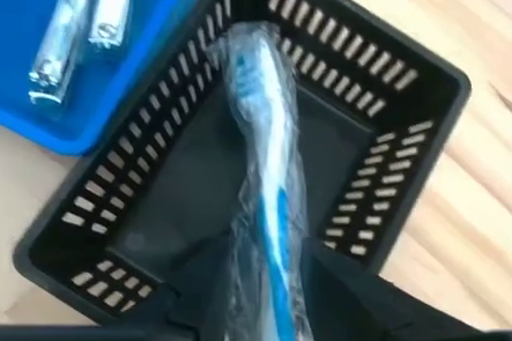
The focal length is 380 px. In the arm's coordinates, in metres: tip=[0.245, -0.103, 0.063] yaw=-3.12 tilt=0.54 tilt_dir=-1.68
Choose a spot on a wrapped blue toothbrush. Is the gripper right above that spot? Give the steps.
Wrapped blue toothbrush: at (264, 197)
Spot straight below the gripper: (263, 252)
Gap right in the picture: about 0.000 m
Gap up in the picture: about 0.020 m
Picture right, in the arm's axes = (cos(yaw), sin(yaw)) = (cos(-3.12), sin(-3.12)) = (-1.000, -0.022)
Picture up, in the arm's axes = (-sin(yaw), cos(yaw)) = (0.022, -1.000)
Move = gap right * picture right + gap up * picture up = 0.000 * (-1.000, -0.022) + 0.020 * (0.022, -1.000) = (0.000, -0.020) m
Target = tip + move = (0.245, -0.103) + (0.000, -0.020) = (0.245, -0.123) m
Distance to move = sqrt(0.000^2 + (-0.020)^2) = 0.02000 m
Lined up (within 0.02 m)? 0.02000 >= 0.02, so no
